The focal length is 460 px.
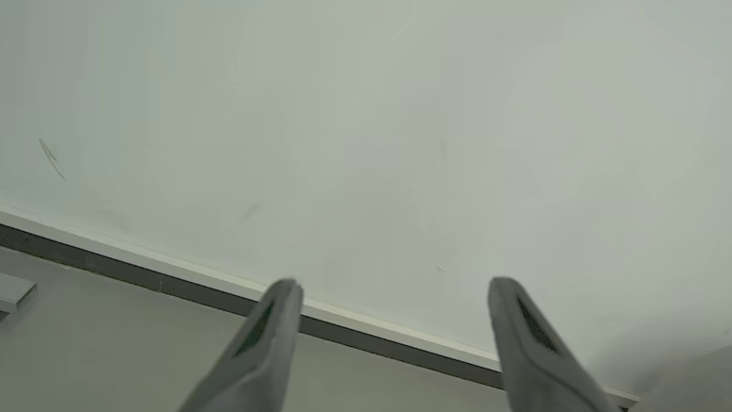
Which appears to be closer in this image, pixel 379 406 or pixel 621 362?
pixel 379 406

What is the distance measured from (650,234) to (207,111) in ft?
1.984

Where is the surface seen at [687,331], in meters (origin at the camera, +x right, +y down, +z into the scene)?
(0.516, 0.200, 0.693)

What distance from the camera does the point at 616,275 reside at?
65.2cm

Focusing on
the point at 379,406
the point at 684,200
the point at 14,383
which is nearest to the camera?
the point at 14,383

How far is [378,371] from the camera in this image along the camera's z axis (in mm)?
718

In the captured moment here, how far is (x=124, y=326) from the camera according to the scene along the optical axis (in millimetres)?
636

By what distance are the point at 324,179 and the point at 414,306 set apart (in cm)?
25.0

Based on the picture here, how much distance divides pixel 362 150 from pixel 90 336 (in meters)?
0.440

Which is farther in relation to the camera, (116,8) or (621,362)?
(621,362)

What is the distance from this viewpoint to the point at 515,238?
24.97 inches

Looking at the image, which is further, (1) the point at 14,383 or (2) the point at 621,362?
(2) the point at 621,362

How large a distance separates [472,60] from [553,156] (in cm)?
16.0

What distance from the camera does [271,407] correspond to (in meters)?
0.083

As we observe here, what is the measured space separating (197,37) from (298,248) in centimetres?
29.4

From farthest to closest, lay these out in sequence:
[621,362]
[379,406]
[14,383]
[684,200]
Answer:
[621,362] > [379,406] > [684,200] > [14,383]

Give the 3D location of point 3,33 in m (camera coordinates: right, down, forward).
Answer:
(-0.417, -0.198, 0.549)

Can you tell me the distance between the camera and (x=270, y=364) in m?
0.082

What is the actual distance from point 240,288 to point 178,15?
0.371 m

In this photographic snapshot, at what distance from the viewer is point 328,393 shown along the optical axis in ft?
2.140

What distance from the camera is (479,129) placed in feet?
1.858

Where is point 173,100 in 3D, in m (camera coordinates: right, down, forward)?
(-0.232, -0.126, 0.574)

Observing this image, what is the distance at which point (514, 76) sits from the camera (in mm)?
535
